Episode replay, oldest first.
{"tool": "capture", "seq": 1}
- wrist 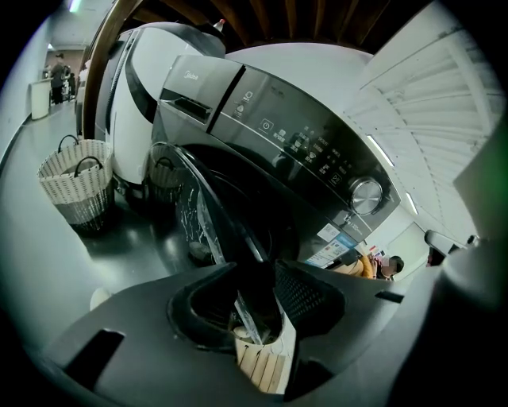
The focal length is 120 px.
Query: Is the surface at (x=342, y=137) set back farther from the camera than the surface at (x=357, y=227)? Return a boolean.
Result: false
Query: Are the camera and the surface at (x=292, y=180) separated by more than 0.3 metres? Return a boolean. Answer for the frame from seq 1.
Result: false
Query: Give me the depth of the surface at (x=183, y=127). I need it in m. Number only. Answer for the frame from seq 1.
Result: 0.201
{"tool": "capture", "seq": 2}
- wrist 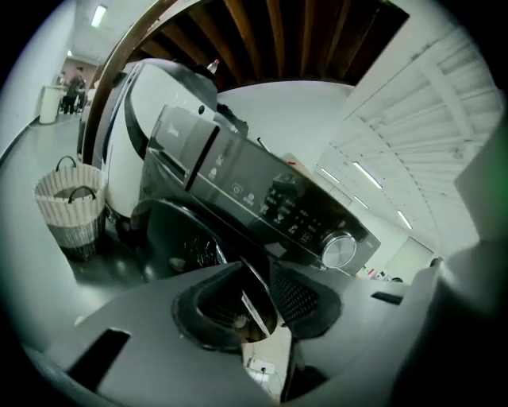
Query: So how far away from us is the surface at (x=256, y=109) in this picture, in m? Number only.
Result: 1.360
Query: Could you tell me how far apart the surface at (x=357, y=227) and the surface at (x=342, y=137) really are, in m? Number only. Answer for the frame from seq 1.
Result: 0.173
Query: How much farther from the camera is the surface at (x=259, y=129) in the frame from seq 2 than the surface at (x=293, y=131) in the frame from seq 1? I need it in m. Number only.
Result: 1.292
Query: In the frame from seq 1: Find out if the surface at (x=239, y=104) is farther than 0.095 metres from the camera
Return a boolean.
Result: true
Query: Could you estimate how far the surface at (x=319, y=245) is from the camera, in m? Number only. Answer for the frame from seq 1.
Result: 0.233
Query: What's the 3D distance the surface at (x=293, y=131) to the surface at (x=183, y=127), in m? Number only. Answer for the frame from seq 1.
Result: 0.213
